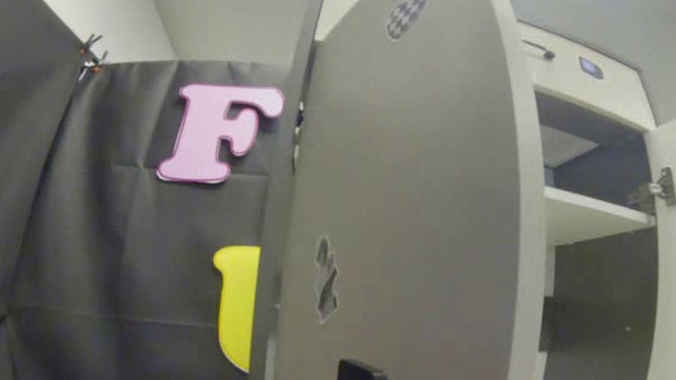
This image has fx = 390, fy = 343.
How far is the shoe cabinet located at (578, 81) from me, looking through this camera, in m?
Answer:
0.448 m
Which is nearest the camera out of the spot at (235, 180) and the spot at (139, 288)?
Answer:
The spot at (139, 288)
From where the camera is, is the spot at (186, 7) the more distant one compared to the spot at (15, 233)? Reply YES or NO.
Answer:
YES
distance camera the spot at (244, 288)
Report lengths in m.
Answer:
0.824 m
